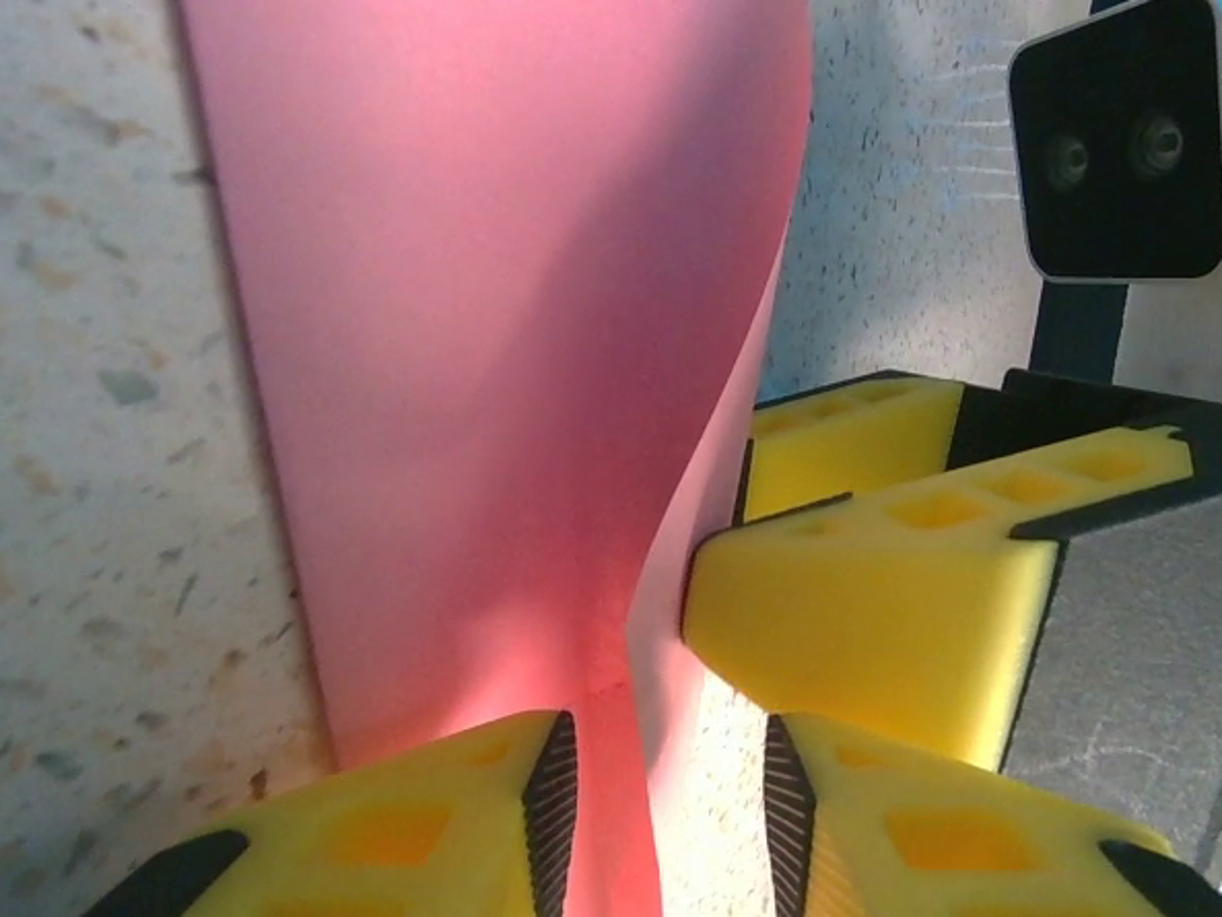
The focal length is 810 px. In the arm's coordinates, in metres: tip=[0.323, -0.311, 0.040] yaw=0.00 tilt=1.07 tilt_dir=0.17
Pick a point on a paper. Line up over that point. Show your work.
Paper: pixel (495, 334)
Spot straight below the gripper: (492, 683)
Offset right in the image: about 0.006 m
Offset up in the image: about 0.045 m
Image right, in the arm's axes = (cos(yaw), sin(yaw)) = (cos(0.00), sin(0.00)) = (1.000, 0.000)
Image up, in the arm's axes = (-sin(yaw), cos(yaw)) = (0.000, 1.000)
Move = offset right * image right + offset up * image up = 0.006 * (1.000, 0.000) + 0.045 * (0.000, 1.000) = (0.006, 0.045) m
Goal = tip + move = (0.323, -0.311) + (0.006, 0.045) = (0.329, -0.266) m
Length of the move = sqrt(0.006^2 + 0.045^2) = 0.045 m
Lined up already (within 0.02 m)? 0.045 >= 0.02, so no
